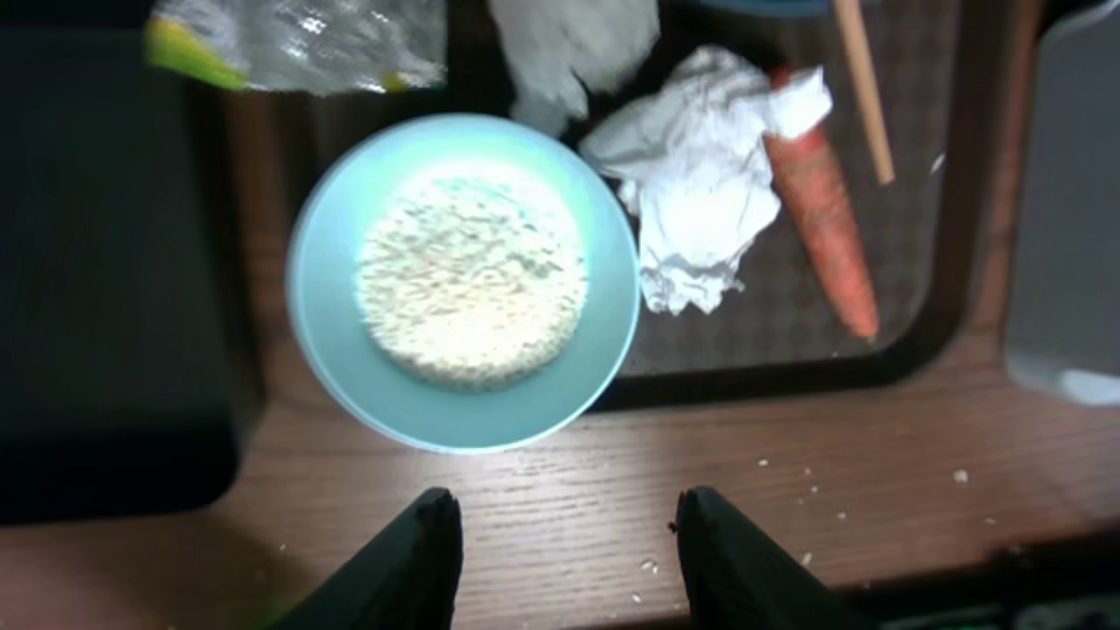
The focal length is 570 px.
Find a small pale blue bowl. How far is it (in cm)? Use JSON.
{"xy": [445, 420], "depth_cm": 21.8}
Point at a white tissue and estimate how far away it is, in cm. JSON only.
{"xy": [678, 142], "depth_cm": 20.5}
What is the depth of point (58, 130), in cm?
21.0
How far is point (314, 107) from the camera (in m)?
0.219
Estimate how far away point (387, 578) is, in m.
0.063
